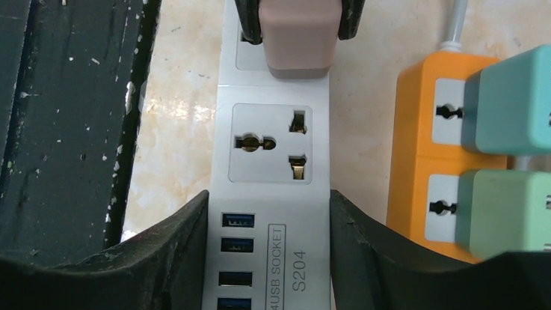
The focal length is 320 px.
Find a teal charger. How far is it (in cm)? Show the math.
Position in the image: (532, 93)
Edge pixels: (529, 51), (529, 154)
Apparent size = 154 - 51 = 103 px
Physical size ≈ 3.9 cm
Distance = focal length · physical size / apparent size = 320 · 3.9 / 103 = 12.1 cm
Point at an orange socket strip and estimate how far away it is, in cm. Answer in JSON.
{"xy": [424, 157], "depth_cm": 16.1}
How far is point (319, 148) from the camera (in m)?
0.133
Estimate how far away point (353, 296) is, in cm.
9.5
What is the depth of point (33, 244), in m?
0.179
